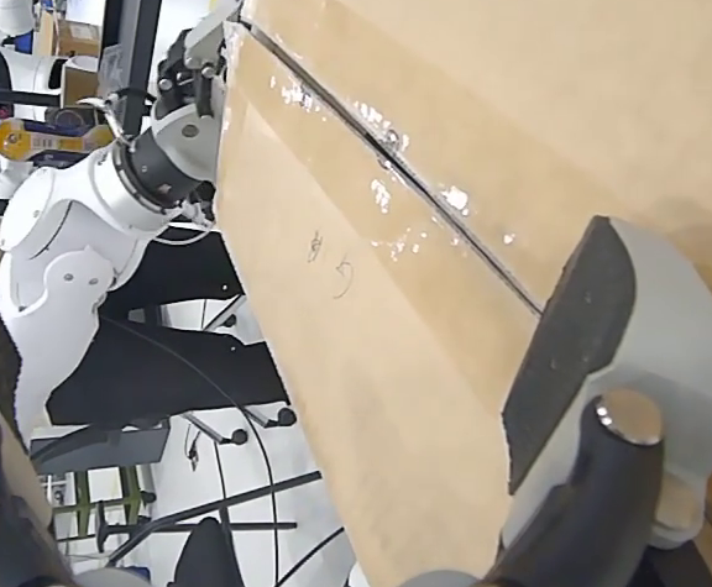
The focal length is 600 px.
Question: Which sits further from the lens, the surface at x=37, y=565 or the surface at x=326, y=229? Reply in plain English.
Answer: The surface at x=326, y=229 is farther.

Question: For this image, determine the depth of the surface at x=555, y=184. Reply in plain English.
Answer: Its depth is about 12.7 cm.

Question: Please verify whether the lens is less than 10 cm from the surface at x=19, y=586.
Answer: yes

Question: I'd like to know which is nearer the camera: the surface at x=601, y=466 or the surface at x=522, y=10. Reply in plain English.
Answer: The surface at x=601, y=466 is nearer the lens.

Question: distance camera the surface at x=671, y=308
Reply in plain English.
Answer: About 8.1 cm.

